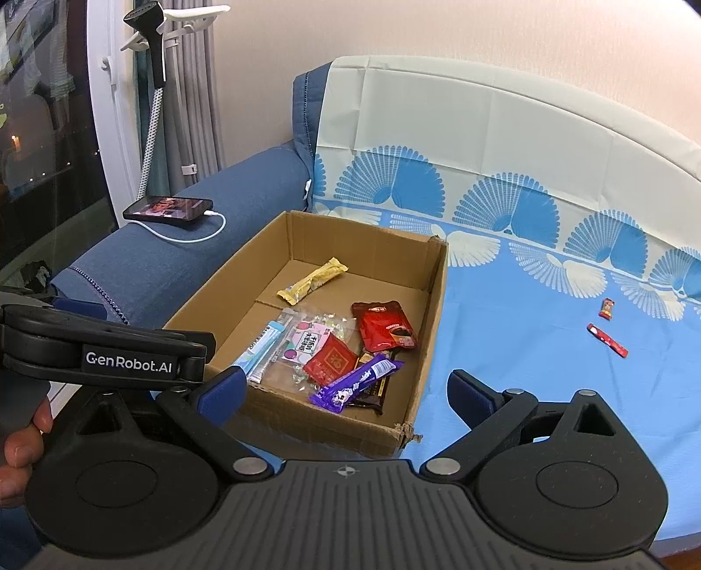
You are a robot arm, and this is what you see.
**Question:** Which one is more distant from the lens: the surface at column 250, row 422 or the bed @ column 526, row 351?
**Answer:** the bed @ column 526, row 351

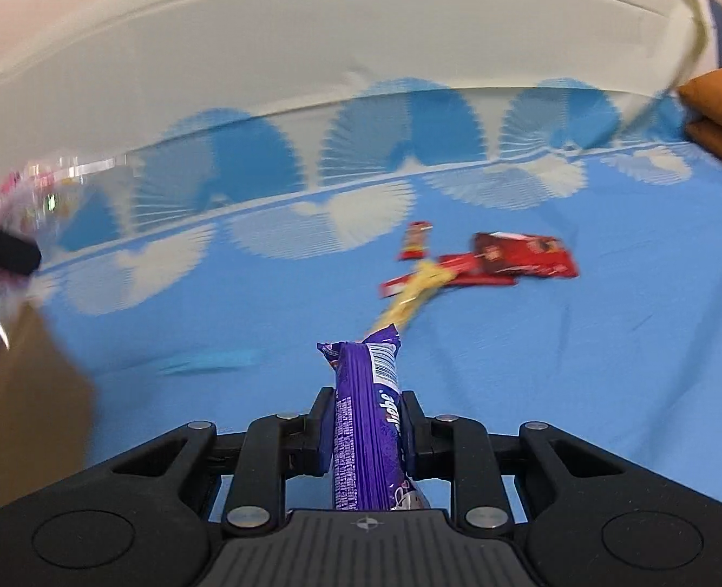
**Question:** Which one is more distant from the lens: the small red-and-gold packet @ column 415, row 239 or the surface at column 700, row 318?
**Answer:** the small red-and-gold packet @ column 415, row 239

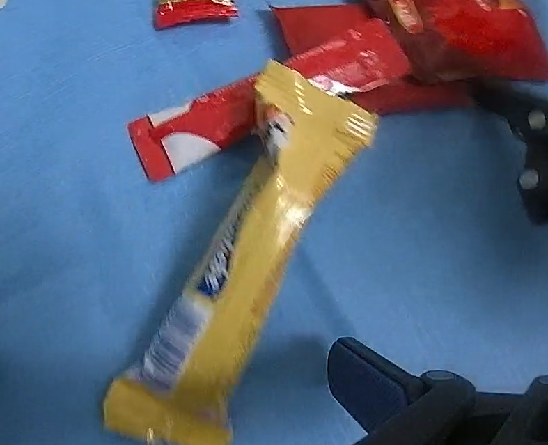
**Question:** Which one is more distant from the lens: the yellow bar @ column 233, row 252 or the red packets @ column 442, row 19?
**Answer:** the red packets

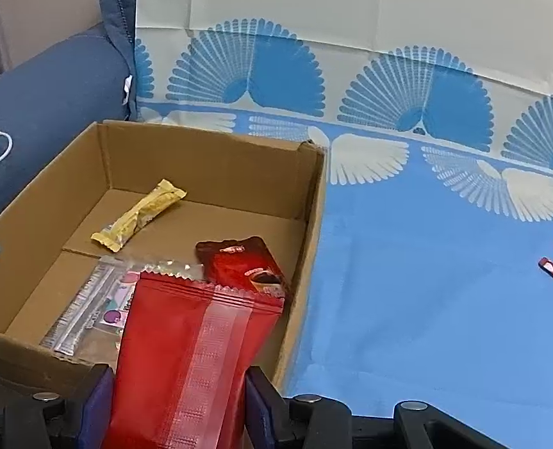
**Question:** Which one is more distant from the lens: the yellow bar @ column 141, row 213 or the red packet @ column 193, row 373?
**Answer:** the yellow bar

